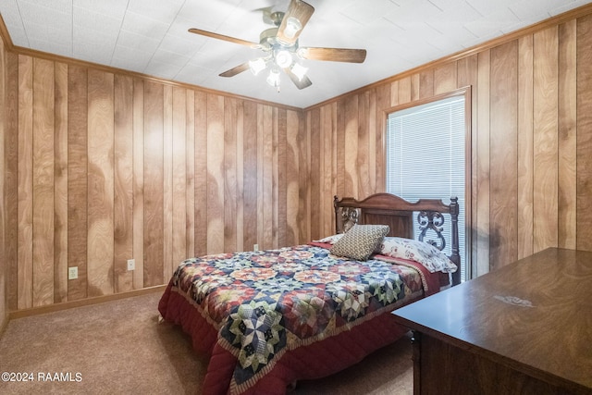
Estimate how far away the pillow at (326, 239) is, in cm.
340.3
